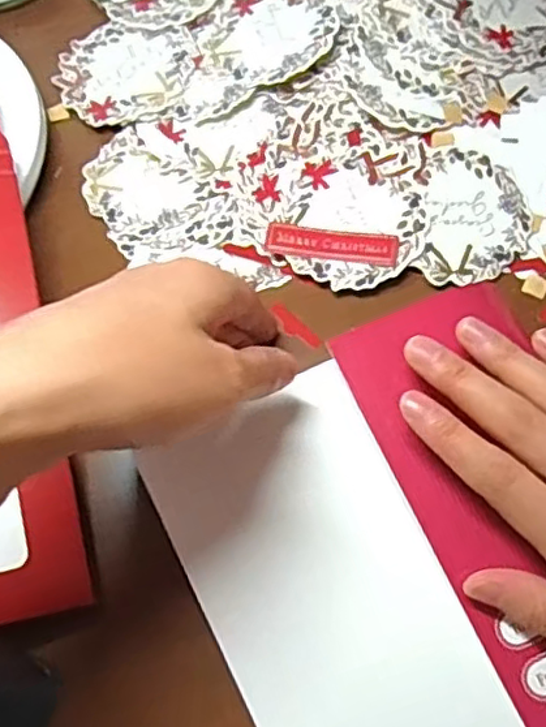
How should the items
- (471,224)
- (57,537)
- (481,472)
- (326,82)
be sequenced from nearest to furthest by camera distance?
(481,472) < (57,537) < (471,224) < (326,82)

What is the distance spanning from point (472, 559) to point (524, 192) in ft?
0.570

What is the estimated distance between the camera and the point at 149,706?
0.878 ft

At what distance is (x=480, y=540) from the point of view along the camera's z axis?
269mm

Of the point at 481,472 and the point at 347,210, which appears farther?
the point at 347,210

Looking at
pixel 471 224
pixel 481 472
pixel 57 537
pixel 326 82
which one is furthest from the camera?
pixel 326 82

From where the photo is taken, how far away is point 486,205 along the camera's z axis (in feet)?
1.107

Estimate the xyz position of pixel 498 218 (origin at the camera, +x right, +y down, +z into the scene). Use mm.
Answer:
(103, -66, 335)

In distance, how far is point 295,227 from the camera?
0.337 m

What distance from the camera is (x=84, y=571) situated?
0.284m

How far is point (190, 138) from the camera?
369 millimetres

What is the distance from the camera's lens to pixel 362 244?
0.331 metres

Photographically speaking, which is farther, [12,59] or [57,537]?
[12,59]

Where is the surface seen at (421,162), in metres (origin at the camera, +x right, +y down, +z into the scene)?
(0.070, -0.093, 0.345)

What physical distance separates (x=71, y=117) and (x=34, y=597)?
239 millimetres

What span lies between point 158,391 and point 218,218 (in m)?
0.168

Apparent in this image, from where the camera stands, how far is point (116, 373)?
7.76 inches

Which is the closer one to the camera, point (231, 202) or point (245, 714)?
point (245, 714)

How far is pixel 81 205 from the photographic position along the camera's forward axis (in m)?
0.366

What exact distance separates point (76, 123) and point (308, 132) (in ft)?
0.393

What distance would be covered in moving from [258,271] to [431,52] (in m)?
0.141

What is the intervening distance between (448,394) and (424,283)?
0.077 m

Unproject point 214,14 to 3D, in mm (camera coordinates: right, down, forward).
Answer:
(-29, -180, 394)
